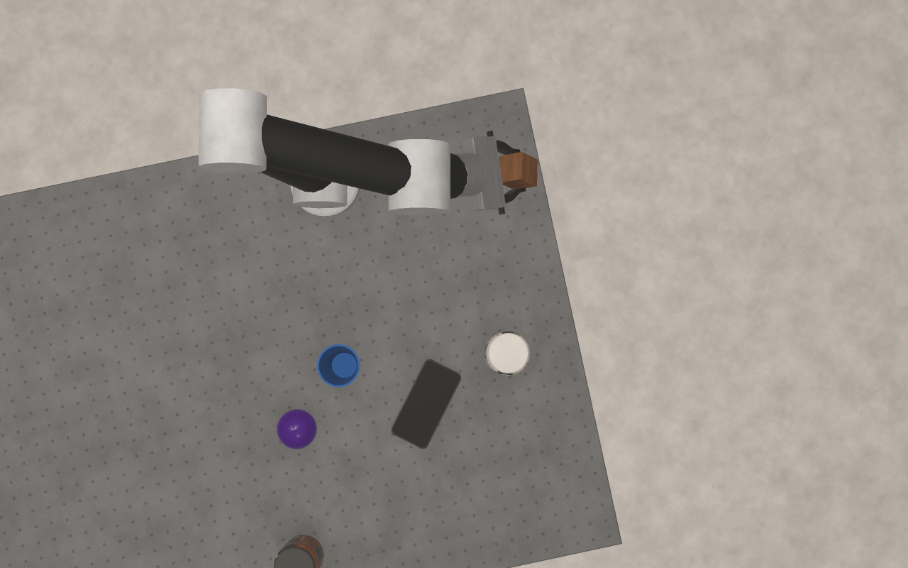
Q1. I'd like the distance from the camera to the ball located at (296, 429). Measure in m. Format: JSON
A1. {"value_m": 1.88}

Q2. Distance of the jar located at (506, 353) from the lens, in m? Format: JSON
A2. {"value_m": 1.80}

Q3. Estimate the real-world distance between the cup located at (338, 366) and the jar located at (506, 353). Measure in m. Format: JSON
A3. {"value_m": 0.32}

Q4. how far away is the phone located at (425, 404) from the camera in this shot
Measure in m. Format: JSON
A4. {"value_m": 1.94}

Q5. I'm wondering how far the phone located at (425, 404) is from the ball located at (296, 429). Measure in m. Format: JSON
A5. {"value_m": 0.22}

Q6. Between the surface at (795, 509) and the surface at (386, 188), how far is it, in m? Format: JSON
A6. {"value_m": 1.53}

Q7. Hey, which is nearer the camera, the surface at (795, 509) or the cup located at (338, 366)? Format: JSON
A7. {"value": "cup located at (338, 366)"}

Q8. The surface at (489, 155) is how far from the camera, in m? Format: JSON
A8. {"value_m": 1.75}

